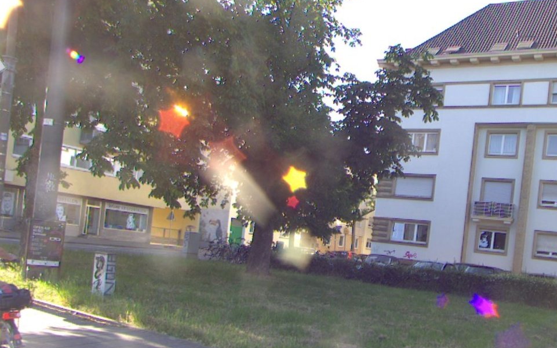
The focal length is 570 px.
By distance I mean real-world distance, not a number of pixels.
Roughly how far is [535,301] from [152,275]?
12967mm

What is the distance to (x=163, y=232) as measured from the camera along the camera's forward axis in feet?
198

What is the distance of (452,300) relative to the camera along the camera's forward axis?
18242 mm

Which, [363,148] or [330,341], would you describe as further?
[363,148]

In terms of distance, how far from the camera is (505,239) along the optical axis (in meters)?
40.7

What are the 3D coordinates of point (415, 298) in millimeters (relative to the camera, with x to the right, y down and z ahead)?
(4302, 3745, 17308)

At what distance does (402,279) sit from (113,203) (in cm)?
3292

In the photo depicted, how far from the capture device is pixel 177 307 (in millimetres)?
9814

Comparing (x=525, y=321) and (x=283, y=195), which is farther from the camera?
(x=283, y=195)

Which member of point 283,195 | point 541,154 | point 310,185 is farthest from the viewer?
point 541,154

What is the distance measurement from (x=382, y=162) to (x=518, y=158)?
869 inches

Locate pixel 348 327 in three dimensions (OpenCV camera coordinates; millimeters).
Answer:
(1064, 2278, 8639)

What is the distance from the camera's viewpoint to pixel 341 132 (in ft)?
57.7

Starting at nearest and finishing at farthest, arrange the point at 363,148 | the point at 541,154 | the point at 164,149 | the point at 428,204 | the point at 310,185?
the point at 164,149 → the point at 363,148 → the point at 310,185 → the point at 541,154 → the point at 428,204

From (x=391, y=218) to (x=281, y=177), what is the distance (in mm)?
23039

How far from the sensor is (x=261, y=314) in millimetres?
9555

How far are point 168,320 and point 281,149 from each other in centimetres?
1110

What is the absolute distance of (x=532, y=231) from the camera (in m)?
34.8

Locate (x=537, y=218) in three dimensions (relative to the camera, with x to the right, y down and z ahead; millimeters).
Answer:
(16518, 2609, 34681)

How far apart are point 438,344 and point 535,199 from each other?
30210 millimetres

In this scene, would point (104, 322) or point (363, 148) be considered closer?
point (104, 322)

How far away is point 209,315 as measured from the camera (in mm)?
9278

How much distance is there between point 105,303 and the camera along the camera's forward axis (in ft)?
31.2
